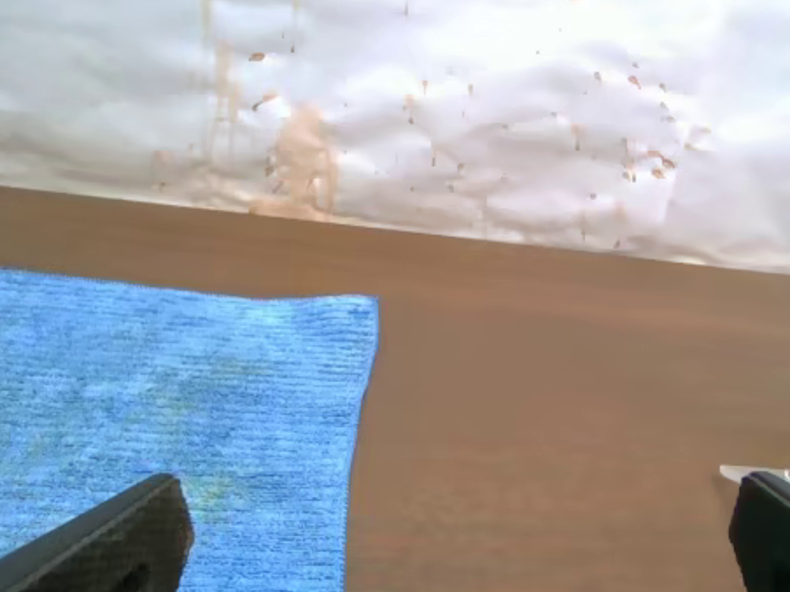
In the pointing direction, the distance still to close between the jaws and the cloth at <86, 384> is 0.204 m.
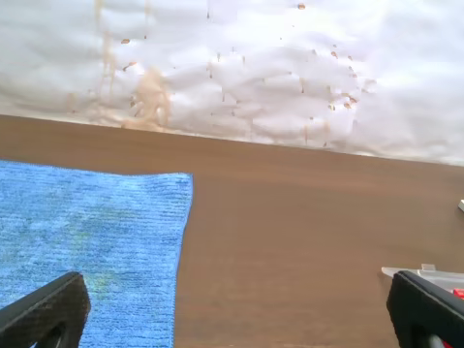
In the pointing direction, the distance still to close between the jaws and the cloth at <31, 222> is 0.204 m.
